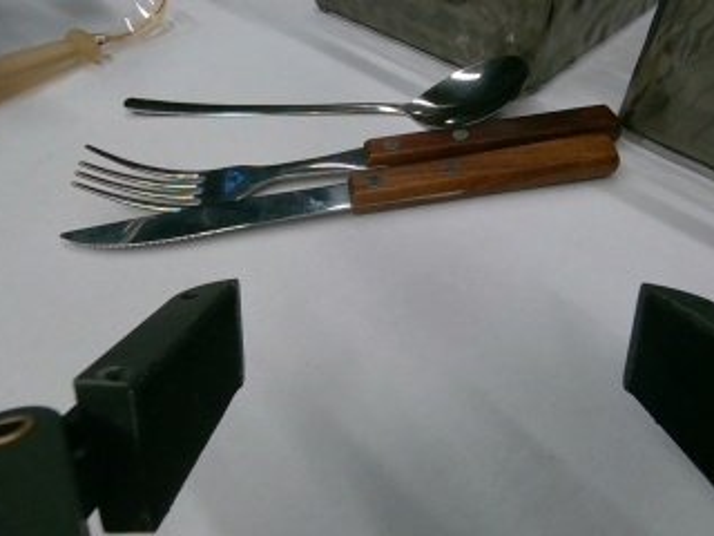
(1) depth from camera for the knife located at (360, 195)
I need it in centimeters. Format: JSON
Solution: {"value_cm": 17.0}
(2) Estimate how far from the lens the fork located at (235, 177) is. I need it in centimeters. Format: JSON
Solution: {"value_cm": 19.0}
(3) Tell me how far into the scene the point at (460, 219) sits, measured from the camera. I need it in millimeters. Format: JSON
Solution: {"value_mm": 168}
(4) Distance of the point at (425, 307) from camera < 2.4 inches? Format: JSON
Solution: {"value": false}
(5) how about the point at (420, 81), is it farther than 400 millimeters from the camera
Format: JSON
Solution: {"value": false}
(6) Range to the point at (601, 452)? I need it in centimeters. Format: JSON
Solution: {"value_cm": 11.6}
